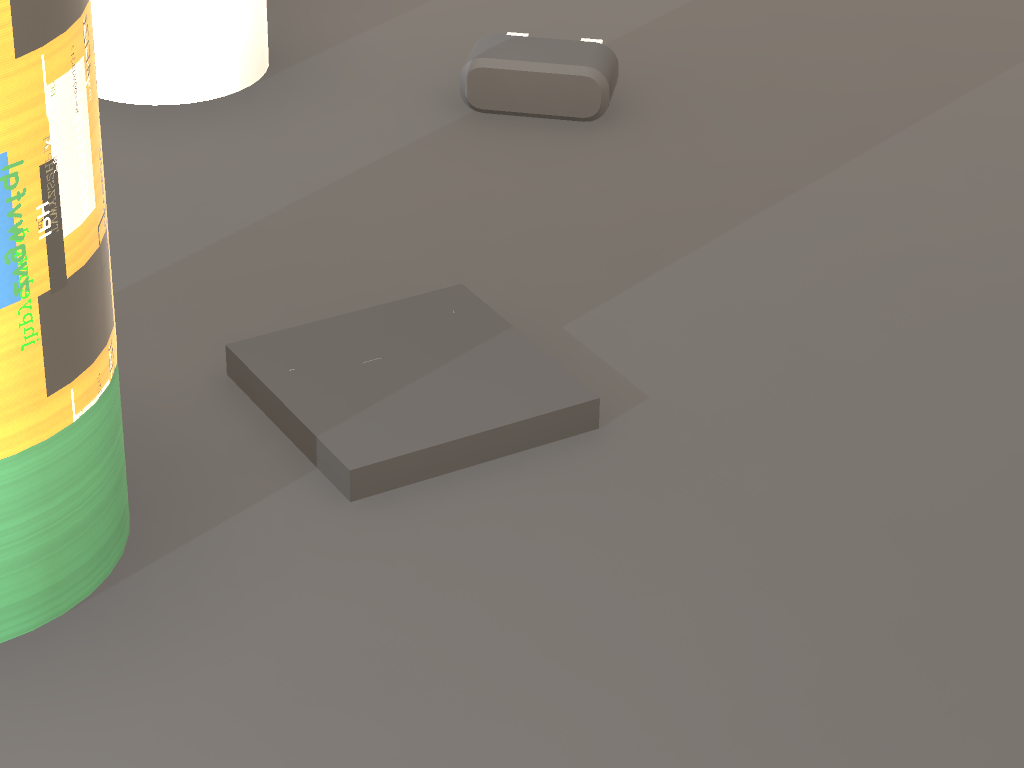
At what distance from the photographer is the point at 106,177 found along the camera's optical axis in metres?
0.646

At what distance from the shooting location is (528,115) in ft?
2.241

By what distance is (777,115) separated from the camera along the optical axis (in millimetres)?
688

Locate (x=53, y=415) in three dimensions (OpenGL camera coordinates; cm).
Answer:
(-8.6, -0.6, -45.3)

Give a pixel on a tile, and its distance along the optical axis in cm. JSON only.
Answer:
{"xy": [410, 390], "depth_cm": 53.4}

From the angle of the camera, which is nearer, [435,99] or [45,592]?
[45,592]

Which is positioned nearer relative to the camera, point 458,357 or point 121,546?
point 121,546

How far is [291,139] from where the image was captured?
66.9 cm

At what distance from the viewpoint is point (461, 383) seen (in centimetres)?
53.7

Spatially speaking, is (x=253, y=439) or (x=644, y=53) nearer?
(x=253, y=439)

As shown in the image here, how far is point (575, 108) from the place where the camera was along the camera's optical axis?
678mm

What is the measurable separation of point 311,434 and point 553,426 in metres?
0.053

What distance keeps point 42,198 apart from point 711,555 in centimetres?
15.5

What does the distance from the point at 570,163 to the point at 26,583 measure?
24.4 centimetres

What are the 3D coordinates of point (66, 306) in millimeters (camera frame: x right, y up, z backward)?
(-82, 14, -447)

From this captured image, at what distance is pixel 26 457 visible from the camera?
1.479 ft

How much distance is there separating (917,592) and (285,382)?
5.81 inches

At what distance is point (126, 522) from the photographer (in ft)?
1.622
